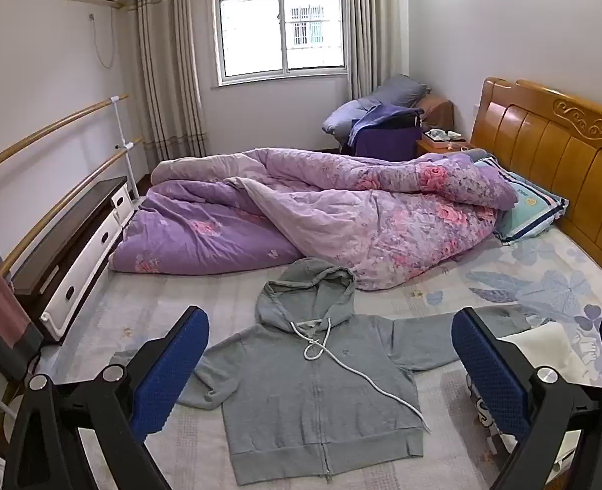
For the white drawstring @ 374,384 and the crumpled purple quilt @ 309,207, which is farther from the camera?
crumpled purple quilt

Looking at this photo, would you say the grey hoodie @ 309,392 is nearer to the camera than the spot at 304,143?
yep

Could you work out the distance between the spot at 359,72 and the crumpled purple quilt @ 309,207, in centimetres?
241.3

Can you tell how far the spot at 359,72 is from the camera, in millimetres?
2784

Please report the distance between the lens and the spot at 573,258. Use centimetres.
87.6

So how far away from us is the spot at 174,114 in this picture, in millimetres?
2960

